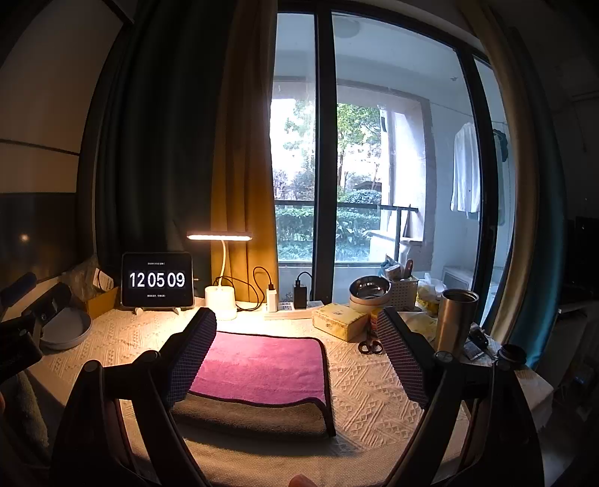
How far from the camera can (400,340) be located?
8.6cm

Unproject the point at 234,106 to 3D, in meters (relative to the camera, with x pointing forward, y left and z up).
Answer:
(0.590, 0.191, 0.417)

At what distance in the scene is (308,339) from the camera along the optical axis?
1.731ft

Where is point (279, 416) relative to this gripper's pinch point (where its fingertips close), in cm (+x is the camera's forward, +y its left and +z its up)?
(14.5, 2.7, -21.9)

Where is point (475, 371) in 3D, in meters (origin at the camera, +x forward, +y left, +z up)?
(0.057, -0.068, -0.048)

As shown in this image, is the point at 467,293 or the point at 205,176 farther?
the point at 205,176

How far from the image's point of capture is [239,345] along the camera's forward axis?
490mm

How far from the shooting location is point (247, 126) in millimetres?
602

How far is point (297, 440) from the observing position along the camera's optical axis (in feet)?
0.75

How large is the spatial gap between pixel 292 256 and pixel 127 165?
709mm

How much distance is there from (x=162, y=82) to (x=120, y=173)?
1.150ft

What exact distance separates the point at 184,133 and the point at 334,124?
52.1 centimetres

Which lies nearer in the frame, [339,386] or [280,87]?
[339,386]

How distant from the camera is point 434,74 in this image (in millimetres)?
957

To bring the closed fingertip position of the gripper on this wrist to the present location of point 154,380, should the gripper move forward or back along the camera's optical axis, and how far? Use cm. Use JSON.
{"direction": "back", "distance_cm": 7.0}

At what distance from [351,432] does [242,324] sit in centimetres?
42.4

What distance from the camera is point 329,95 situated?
2.385 ft

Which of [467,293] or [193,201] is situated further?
[193,201]

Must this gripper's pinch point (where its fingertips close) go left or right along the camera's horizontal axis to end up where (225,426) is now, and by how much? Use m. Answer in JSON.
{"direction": "left", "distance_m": 0.101}

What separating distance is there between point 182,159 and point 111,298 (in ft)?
1.63

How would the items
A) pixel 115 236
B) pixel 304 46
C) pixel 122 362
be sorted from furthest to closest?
pixel 304 46 > pixel 115 236 > pixel 122 362

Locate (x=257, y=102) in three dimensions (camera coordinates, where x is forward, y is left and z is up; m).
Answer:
(0.581, 0.119, 0.419)

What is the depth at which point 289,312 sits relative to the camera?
64.6cm

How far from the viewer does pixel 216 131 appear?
2.000 feet

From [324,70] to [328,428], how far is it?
104.7cm

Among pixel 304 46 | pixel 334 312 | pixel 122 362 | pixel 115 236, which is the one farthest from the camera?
pixel 304 46

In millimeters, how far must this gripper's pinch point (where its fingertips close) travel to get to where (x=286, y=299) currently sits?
678
